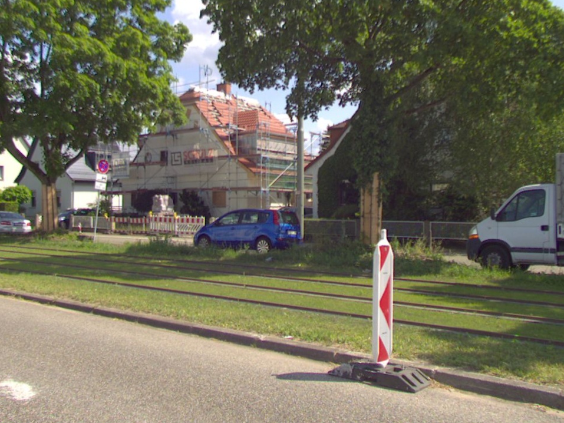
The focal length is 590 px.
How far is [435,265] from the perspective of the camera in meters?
14.4

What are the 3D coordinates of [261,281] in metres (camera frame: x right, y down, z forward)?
(-0.44, 1.44, 12.52)

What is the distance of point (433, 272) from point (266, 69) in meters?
7.04

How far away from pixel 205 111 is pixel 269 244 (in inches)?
927

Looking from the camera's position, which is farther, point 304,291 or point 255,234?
point 255,234

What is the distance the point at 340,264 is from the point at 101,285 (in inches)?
246

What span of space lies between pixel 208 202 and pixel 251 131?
5.44 meters

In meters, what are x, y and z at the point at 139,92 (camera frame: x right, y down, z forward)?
(-6.30, -5.09, 25.26)

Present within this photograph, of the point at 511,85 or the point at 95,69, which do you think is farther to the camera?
the point at 95,69

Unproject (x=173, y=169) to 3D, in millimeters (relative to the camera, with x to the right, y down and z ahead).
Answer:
(-7461, -2754, 39791)

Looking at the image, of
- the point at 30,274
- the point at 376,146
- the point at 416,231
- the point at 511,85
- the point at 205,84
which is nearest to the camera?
the point at 30,274

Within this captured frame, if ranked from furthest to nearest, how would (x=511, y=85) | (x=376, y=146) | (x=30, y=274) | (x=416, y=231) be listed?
(x=416, y=231) → (x=376, y=146) → (x=511, y=85) → (x=30, y=274)

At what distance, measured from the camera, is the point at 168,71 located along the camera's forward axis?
27.9m

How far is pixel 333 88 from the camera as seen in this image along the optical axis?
70.4 feet

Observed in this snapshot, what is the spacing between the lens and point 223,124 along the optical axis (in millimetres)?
40589

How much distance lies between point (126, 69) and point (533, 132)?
15363mm

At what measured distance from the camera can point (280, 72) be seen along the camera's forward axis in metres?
19.7

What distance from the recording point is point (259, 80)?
19.4m

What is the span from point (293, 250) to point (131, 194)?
27.5 metres

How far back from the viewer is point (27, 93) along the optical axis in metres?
28.1

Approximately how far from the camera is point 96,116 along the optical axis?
91.1ft

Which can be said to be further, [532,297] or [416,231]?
[416,231]

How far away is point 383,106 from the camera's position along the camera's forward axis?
55.4 feet
